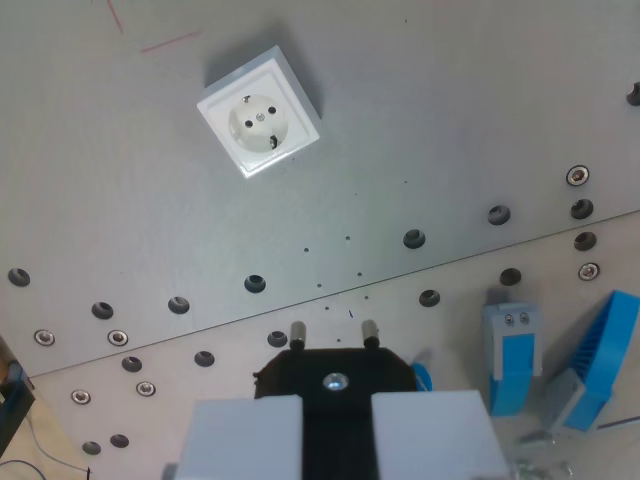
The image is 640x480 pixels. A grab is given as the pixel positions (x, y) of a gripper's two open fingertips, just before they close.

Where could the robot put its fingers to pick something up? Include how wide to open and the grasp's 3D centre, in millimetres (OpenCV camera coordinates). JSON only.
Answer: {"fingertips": [[474, 381], [545, 322]], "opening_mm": 83, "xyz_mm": [166, 88, 541]}

